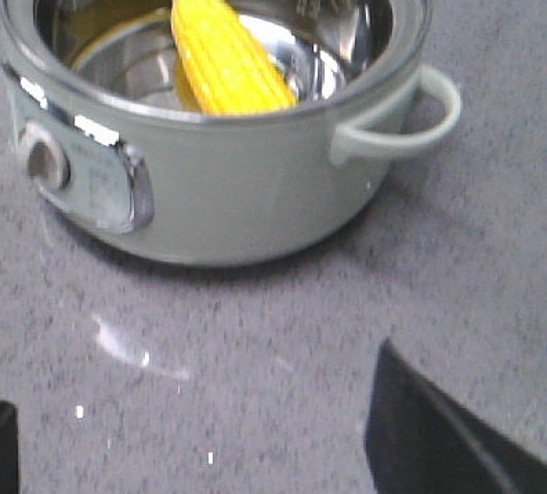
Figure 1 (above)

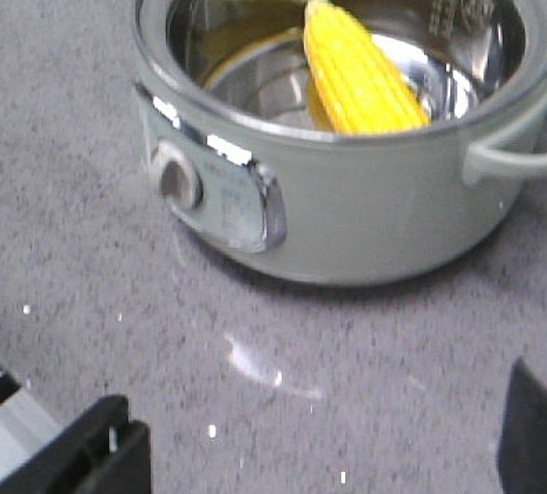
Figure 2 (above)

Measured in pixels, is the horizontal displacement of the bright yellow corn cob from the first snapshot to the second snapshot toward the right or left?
right

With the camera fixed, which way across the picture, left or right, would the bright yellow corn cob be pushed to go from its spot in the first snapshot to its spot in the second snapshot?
right

